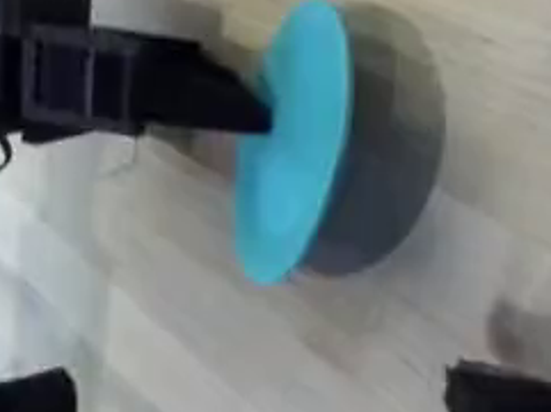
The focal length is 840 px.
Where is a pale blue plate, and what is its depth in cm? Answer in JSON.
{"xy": [286, 172], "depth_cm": 35.1}
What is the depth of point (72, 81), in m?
0.342
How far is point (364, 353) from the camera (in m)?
0.359
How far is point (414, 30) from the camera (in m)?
0.326
